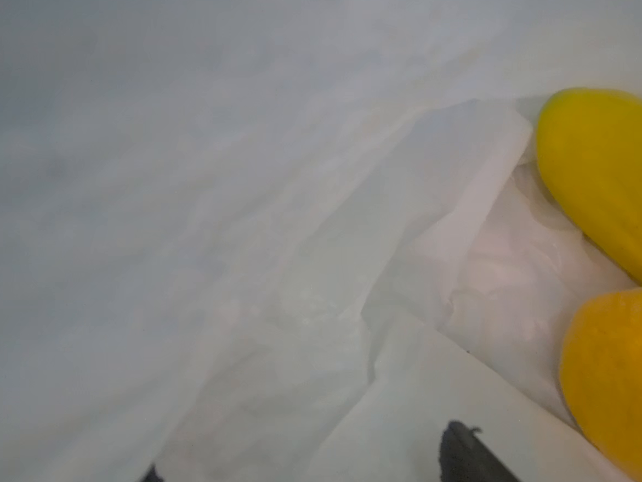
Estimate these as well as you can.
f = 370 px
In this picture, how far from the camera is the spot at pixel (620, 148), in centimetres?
15.8 centimetres or so.

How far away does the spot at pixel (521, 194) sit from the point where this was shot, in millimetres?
Approximately 187 millimetres.

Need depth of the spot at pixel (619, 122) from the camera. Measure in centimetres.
Depth: 16.1 centimetres.

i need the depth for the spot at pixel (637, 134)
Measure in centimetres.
That's 15.6 centimetres.

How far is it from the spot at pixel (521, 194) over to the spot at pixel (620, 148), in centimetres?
Around 3.9 centimetres.

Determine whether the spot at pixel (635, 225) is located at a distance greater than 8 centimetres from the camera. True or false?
true

